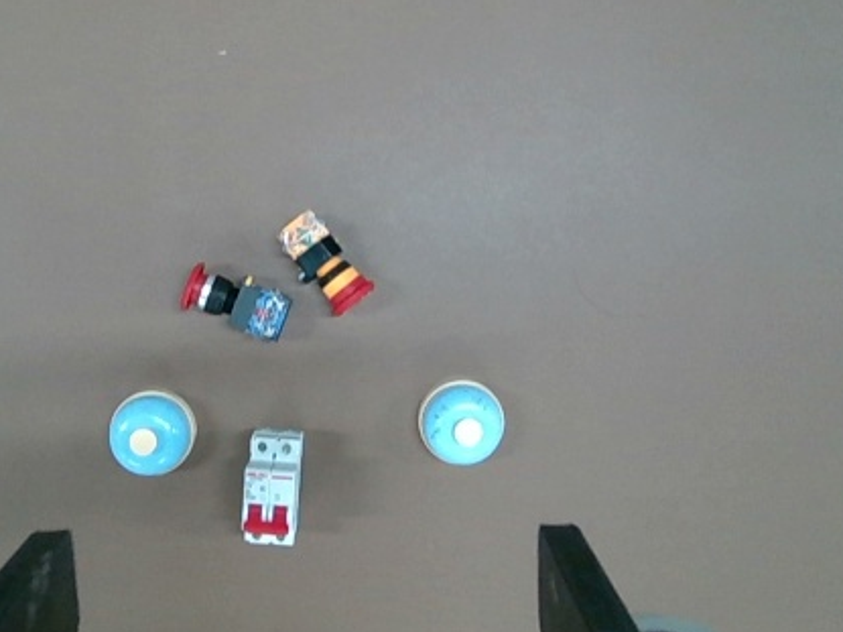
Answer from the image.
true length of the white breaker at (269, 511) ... 78 mm.
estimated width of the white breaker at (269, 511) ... 38 mm.
